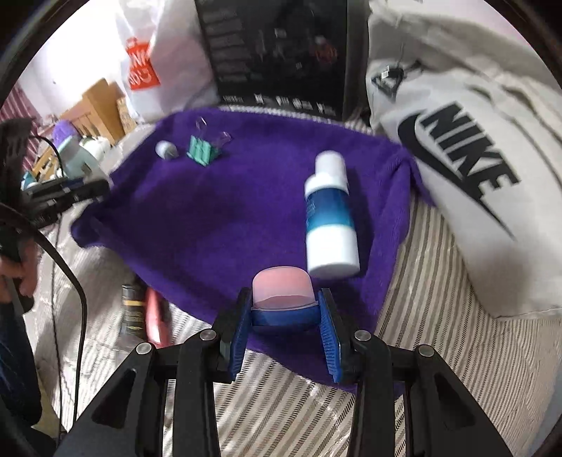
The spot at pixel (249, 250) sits 17.6 centimetres from the camera.
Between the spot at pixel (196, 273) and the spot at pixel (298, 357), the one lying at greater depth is the spot at pixel (196, 273).
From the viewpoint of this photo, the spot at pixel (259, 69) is 22.8 centimetres away.
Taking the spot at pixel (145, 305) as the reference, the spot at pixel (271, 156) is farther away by 7.3 centimetres.
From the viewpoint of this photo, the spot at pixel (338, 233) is 13.8 centimetres away.
